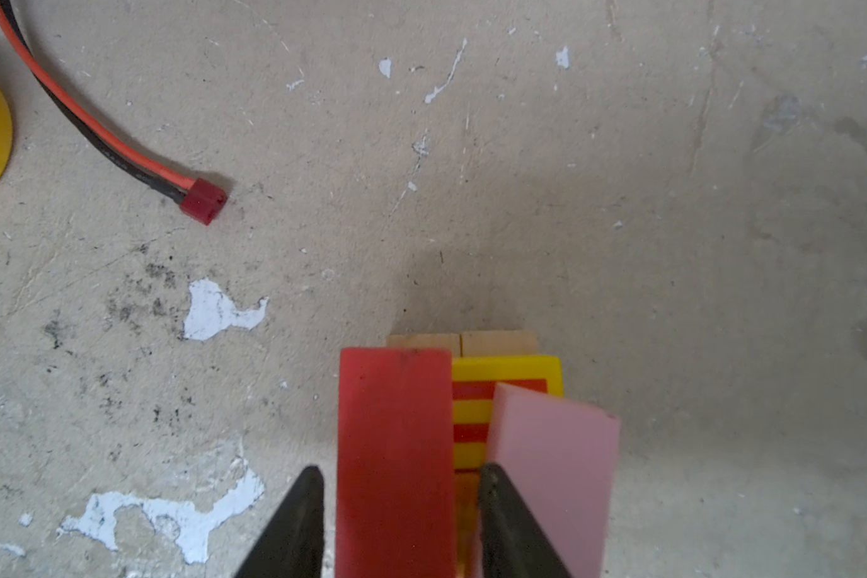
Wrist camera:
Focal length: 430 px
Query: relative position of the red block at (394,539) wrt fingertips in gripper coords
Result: Travel 0.0 cm to the left, 1.7 cm down and 0.1 cm forward.
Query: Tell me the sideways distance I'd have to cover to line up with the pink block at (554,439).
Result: From here, 4.0 cm to the right.
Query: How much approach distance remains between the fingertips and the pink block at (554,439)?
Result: 1.3 cm from the fingertips.
